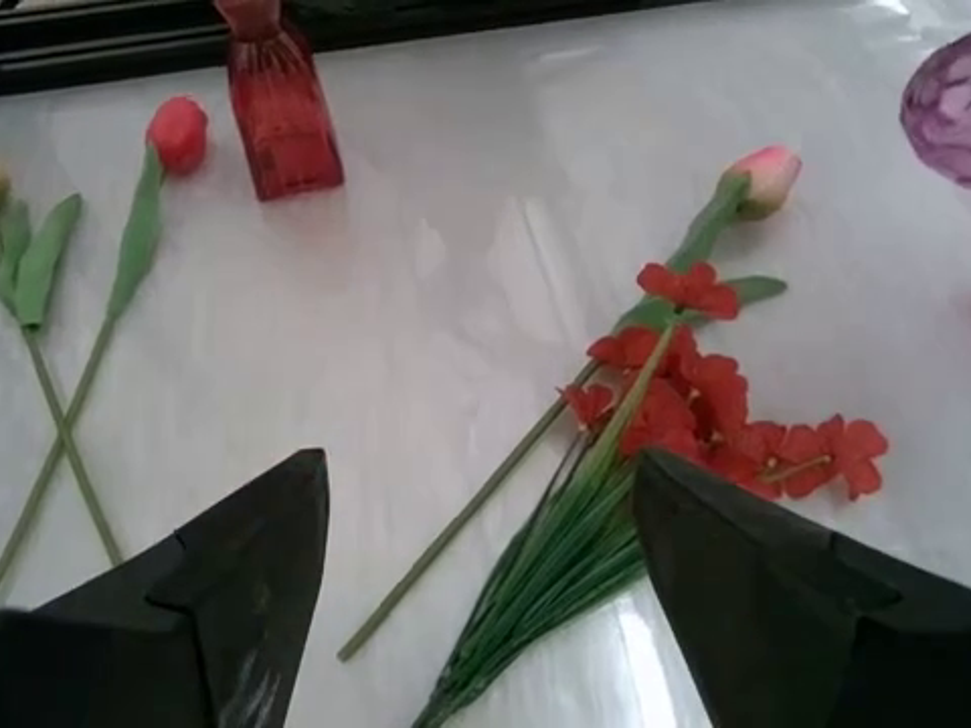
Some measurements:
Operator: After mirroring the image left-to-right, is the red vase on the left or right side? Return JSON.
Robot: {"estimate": "right"}
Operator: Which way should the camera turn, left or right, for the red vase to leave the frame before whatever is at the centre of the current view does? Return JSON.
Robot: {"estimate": "right"}
